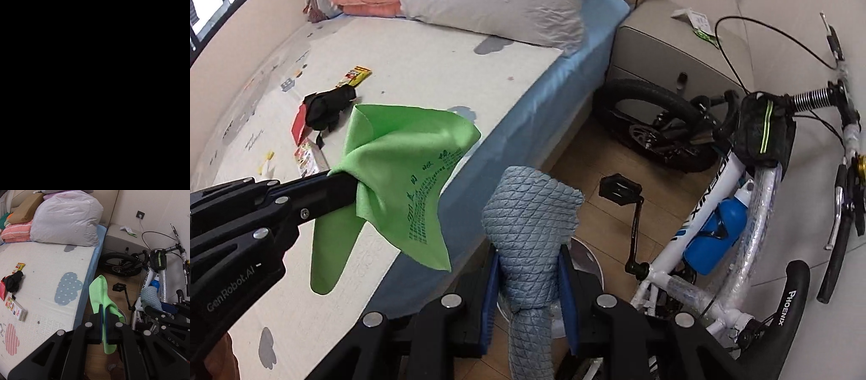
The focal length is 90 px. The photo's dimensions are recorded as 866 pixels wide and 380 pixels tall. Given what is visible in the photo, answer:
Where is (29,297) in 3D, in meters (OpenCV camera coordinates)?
(-0.294, 0.052, 0.316)

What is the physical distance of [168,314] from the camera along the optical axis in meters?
0.099

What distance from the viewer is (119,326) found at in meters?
0.075

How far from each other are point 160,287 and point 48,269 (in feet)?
2.114

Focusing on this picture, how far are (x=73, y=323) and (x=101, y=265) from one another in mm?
724

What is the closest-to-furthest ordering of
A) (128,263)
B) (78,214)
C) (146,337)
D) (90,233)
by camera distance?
(146,337) → (78,214) → (90,233) → (128,263)

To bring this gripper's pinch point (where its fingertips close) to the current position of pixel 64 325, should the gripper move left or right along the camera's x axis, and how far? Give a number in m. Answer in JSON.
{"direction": "left", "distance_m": 0.124}

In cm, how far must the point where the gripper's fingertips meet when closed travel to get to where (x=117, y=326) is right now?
5.5

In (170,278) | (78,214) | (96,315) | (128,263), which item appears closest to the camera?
(96,315)

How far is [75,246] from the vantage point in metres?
0.509

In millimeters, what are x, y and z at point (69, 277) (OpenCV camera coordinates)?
(-111, -32, 385)

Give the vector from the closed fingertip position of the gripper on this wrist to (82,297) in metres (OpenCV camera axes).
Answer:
(-0.068, 0.018, 0.250)

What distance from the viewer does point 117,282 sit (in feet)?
3.299

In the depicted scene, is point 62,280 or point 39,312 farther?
point 62,280

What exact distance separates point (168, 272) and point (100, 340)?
0.755 meters

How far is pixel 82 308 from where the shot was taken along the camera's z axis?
0.424 meters

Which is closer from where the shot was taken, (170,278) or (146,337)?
(146,337)

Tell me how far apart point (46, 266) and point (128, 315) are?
0.813 m

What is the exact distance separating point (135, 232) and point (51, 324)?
3.576ft

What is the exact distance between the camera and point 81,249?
0.495 metres

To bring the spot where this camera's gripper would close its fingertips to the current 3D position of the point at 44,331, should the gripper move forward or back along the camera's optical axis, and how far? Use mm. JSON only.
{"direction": "forward", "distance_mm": 128}

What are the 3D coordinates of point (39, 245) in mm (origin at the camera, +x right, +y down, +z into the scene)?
(-398, -271, 501)

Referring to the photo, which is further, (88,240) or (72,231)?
(88,240)

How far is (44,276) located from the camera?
376 mm

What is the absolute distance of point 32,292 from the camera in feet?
1.083

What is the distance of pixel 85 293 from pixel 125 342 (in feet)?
1.250

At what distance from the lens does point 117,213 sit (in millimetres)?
741
